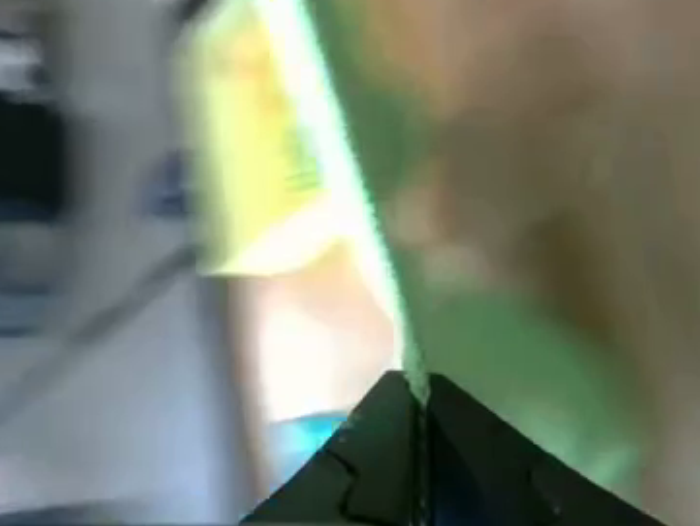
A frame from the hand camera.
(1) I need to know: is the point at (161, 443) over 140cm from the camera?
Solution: yes
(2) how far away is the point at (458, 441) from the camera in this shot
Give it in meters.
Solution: 0.077m from the camera.
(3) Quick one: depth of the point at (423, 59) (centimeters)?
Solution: Roughly 47.3cm.
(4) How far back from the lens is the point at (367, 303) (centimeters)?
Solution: Looks like 49.0cm.
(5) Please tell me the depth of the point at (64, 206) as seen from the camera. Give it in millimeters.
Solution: The depth is 3354mm.
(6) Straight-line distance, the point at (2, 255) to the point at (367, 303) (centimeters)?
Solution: Just about 365.2cm.
